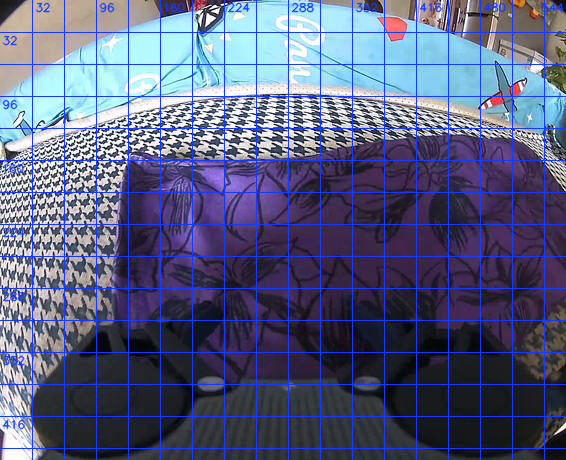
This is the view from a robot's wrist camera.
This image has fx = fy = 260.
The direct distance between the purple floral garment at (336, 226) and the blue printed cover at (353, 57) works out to 14.0 inches.
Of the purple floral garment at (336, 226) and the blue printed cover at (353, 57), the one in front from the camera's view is the purple floral garment.
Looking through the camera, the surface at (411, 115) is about 13.6 inches away.
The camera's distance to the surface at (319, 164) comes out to 8.8 inches.
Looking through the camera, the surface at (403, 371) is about 2.5 inches away.
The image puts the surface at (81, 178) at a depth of 10.1 inches.
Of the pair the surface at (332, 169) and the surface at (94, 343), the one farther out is the surface at (332, 169).
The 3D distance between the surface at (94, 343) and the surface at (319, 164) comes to 8.2 inches.
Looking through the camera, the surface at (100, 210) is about 8.7 inches away.
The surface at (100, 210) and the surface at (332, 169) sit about 9.3 inches from each other.
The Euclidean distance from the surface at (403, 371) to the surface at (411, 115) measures 15.8 inches.
